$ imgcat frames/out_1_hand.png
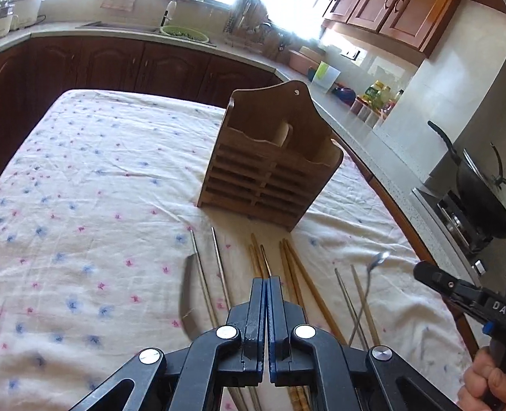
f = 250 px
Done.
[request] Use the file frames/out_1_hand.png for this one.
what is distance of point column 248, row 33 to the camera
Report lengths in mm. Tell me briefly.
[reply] 1357 mm or so.
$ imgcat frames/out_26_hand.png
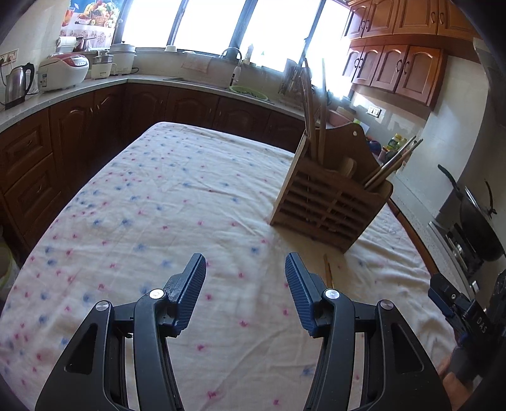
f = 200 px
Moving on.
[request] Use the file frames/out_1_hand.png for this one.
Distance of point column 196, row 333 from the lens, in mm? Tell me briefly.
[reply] Around 202 mm.
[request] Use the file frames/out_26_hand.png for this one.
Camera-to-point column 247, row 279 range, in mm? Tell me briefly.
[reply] Close to 209 mm.
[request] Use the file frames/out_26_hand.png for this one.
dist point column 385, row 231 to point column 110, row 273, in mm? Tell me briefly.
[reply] Approximately 550 mm.
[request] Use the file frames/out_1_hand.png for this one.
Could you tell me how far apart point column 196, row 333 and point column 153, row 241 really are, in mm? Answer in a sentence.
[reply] That's roughly 109 mm.
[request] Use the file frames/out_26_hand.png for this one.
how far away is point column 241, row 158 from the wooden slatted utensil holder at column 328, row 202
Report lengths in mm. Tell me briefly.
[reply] Approximately 252 mm.
